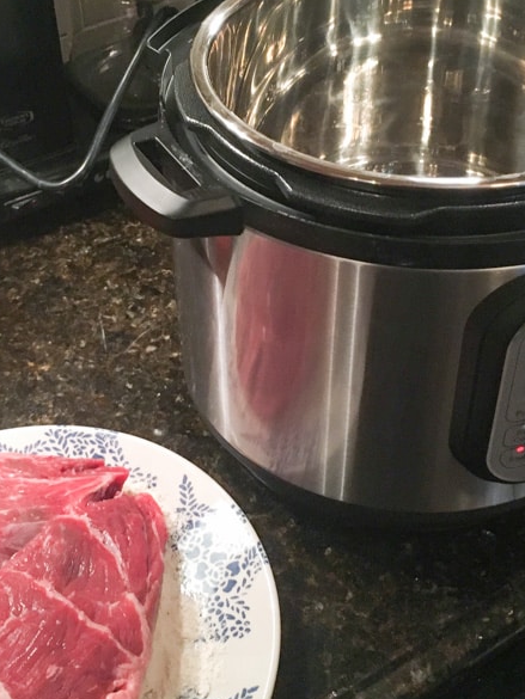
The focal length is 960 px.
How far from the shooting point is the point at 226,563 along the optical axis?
2.02 ft

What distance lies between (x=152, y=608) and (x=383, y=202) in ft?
0.91

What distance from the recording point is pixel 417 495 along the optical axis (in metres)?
0.59

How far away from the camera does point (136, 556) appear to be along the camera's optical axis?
1.93 feet

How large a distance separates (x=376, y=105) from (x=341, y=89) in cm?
4

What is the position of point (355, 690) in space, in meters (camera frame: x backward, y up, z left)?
(-0.58, -0.20, -0.06)

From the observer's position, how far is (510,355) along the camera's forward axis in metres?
0.52

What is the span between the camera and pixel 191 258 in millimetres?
589

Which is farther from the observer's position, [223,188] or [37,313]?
[37,313]

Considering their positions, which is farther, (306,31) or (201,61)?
(306,31)

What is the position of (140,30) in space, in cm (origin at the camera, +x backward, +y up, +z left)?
(-95, 32, 12)

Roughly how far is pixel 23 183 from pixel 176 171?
1.17 feet

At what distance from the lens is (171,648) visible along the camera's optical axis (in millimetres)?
577

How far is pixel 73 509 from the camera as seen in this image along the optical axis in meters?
0.60

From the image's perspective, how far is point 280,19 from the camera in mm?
709

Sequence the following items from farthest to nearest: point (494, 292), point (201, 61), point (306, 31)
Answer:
1. point (306, 31)
2. point (201, 61)
3. point (494, 292)

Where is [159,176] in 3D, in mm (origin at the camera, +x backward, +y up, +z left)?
(-530, 97, 57)

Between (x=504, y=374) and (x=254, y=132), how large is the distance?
19 cm

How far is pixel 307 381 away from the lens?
559 millimetres

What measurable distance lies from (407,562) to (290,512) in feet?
0.28

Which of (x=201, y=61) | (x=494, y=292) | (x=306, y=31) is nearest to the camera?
(x=494, y=292)

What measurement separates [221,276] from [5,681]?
0.25 metres

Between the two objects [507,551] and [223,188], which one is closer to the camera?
[223,188]
